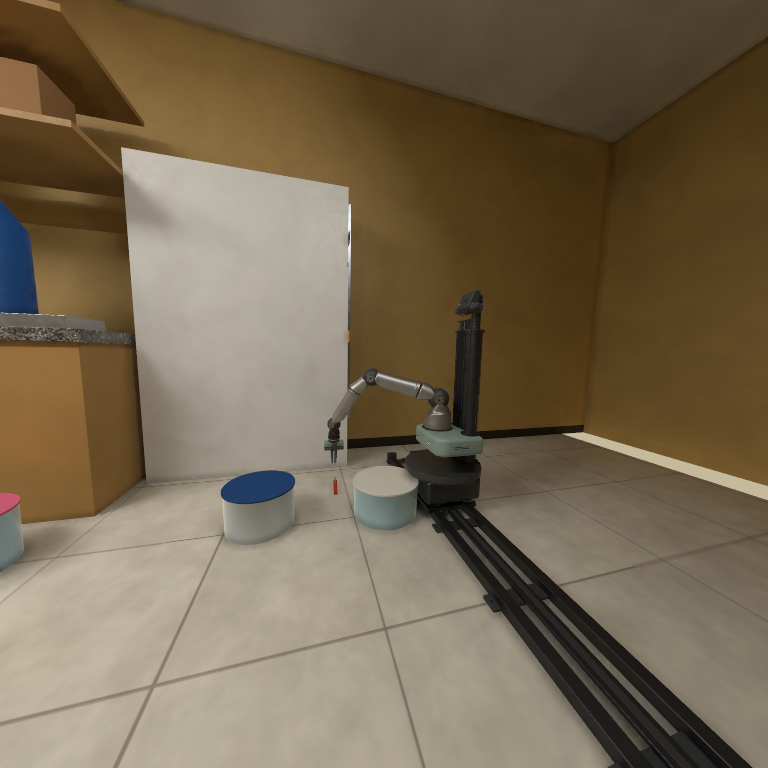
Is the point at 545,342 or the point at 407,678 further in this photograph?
the point at 545,342

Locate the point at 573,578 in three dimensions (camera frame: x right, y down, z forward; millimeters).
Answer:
(719, 738, 1057)

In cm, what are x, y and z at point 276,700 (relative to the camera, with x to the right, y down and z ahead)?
(-25.8, 76.1, 67.0)

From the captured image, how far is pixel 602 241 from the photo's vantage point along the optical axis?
9.520ft

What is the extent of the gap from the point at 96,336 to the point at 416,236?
2226mm

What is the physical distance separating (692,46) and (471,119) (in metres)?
1.455

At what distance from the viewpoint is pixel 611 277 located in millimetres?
2820

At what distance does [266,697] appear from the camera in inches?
26.58

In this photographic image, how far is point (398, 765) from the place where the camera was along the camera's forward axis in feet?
1.864

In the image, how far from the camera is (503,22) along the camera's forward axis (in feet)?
5.919

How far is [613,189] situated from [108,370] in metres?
4.412

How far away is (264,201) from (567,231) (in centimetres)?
280.1

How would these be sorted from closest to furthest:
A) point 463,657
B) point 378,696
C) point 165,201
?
point 378,696 → point 463,657 → point 165,201

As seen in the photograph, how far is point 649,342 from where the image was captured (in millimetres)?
2511

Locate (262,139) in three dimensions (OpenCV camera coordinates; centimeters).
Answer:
(-87.7, -176.5, 201.2)

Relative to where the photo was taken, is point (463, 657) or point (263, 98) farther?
point (263, 98)

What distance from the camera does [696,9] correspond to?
171.7 cm

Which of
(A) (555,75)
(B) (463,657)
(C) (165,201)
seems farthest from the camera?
(A) (555,75)

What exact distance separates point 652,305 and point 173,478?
4.020 m

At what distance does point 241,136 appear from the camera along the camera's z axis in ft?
6.484

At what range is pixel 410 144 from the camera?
2.287 metres

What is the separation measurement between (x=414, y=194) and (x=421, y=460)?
2165 millimetres

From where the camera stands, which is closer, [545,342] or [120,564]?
[120,564]
